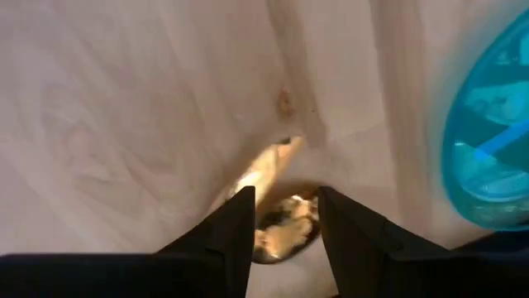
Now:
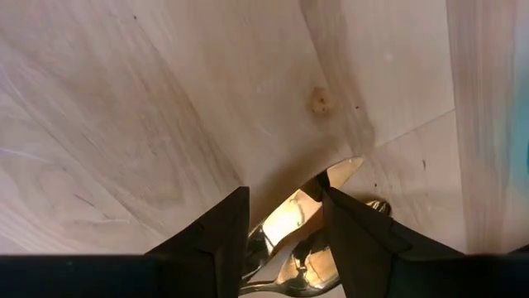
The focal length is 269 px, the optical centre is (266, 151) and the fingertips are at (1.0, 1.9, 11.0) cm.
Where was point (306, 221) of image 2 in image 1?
[265, 196]
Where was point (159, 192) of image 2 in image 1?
[158, 161]
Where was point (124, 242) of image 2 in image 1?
[121, 200]
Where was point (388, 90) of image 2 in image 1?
[335, 101]
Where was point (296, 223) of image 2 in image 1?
[260, 198]
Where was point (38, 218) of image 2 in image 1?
[58, 166]
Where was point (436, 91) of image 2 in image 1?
[370, 106]
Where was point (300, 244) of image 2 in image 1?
[264, 218]
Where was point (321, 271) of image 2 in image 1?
[278, 243]
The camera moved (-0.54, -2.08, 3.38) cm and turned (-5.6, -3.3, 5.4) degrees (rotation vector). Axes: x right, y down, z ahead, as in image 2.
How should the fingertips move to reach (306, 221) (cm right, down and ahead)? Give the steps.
Same point in image 1: (265, 196)
Lens distortion: small
Corrected for the turn = (265, 196) rotated by (5.6, 3.3, -5.4) degrees = (283, 169)
Parallax in y = 169 - 221 = -52 px
Pixels from centre = 169 - 151 = 18 px
Depth = (focal length * move down - pixels from centre * move ahead) / parallax = (269 * (-2.08) - 18 * 3.38) / (-52) = (-559.52 - 60.84) / (-52) = -620.36 / (-52) = 11.9 cm
Right of the camera = (x - centre x) * depth / focal length = (306 - 266) * 11.9 / 269 = 1.8 cm
Down from the camera = (y - centre y) * depth / focal length = (221 - 151) * 11.9 / 269 = 3.1 cm
Offset = (right, down, depth) - fingertips = (1.8, 3.1, 11.9) - (1.0, 1.9, 11.0) = (0.8, 1.2, 0.9) cm
Between the fingers? maybe
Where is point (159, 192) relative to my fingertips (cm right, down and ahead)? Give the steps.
Same point in image 1: (158, 161)
Lens distortion: small
Corrected for the turn = (158, 161) rotated by (5.6, 3.3, -5.4) degrees = (176, 144)
Parallax in y = 144 - 192 = -48 px
Pixels from centre = 144 - 151 = -7 px
Depth = (focal length * move down - pixels from centre * move ahead) / parallax = (269 * (-2.08) - (-7) * 3.38) / (-48) = (-559.52 - (-23.66)) / (-48) = -535.86 / (-48) = 11.2 cm
Right of the camera = (x - centre x) * depth / focal length = (159 - 266) * 11.2 / 269 = -4.5 cm
Down from the camera = (y - centre y) * depth / focal length = (192 - 151) * 11.2 / 269 = 1.7 cm
Offset = (right, down, depth) - fingertips = (-4.5, 1.7, 11.2) - (1.0, 1.9, 11.0) = (-5.5, -0.2, 0.2) cm
Between the fingers? no
